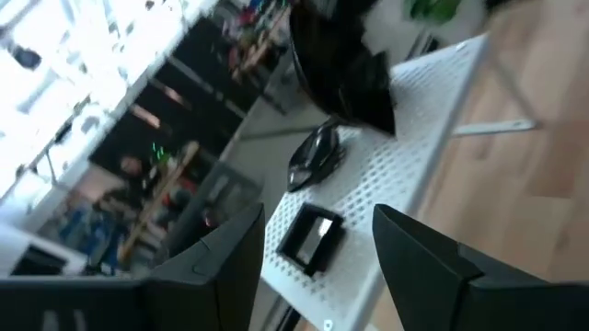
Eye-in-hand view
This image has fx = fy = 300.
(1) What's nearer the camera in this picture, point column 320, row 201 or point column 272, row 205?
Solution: Point column 320, row 201
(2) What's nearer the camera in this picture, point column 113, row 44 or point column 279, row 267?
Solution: Point column 279, row 267
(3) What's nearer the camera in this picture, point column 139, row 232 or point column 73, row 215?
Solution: Point column 139, row 232
